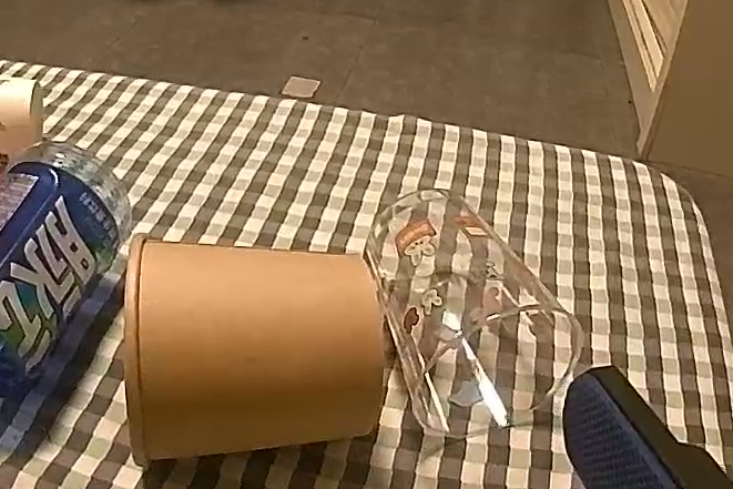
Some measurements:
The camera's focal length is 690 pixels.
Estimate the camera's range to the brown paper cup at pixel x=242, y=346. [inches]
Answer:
I'd estimate 8.6 inches.
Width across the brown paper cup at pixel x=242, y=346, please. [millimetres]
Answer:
I'd say 88 millimetres.
